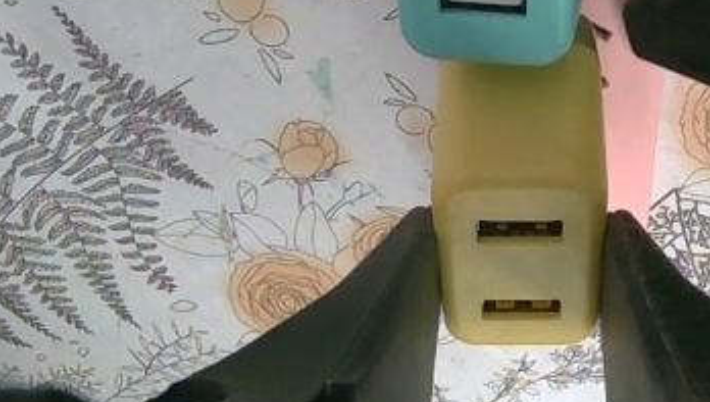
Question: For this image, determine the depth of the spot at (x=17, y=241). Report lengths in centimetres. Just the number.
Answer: 29.1

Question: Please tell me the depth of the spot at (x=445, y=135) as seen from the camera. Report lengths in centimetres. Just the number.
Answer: 13.1

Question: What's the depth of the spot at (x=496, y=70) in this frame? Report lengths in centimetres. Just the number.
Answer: 13.3

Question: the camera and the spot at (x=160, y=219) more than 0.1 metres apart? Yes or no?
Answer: yes

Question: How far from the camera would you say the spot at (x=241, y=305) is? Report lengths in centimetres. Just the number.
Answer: 28.3

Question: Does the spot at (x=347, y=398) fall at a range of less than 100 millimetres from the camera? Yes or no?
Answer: yes

